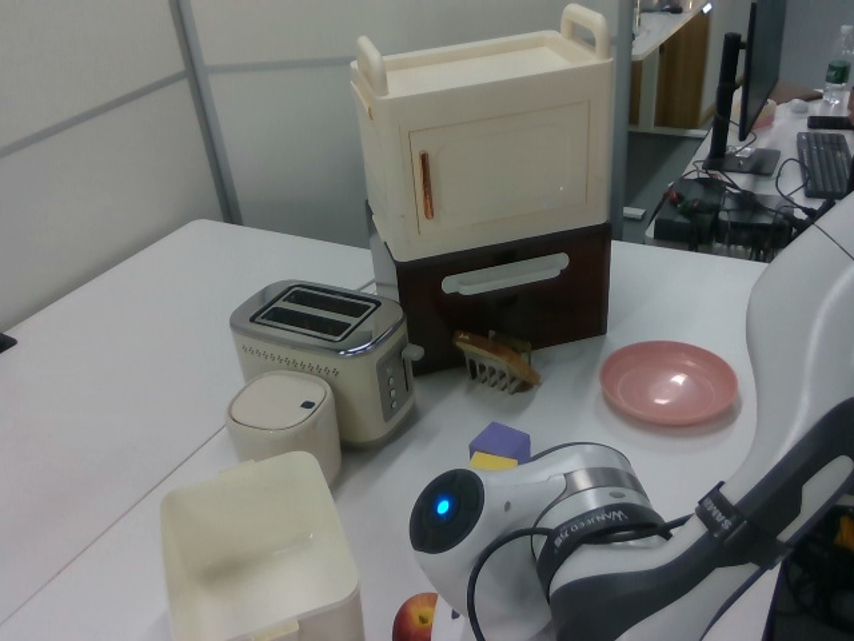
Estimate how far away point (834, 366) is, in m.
0.49
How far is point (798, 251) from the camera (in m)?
0.53
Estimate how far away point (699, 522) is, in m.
0.51
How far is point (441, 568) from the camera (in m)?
0.58
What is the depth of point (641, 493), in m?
0.59
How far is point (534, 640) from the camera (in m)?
0.64
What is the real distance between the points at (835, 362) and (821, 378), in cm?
1.3
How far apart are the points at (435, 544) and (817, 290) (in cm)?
30.4
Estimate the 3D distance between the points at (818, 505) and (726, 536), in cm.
6.2
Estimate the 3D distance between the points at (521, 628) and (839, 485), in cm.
26.0
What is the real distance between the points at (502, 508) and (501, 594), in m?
0.07
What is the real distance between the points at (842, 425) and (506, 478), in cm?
22.8
